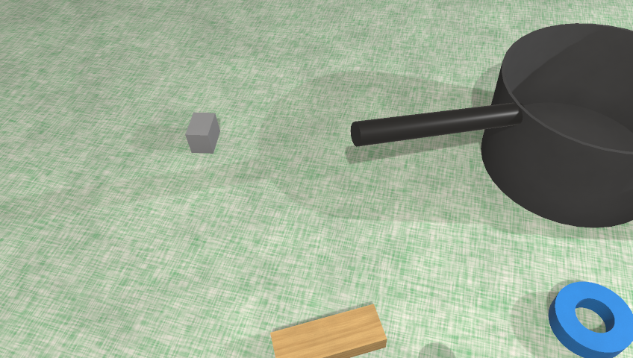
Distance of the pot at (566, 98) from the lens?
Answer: About 24.1 inches.
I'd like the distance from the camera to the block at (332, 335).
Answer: About 16.7 inches.
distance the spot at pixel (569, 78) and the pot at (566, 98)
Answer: About 1.2 inches.
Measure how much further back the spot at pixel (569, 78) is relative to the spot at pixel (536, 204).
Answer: About 3.3 inches.
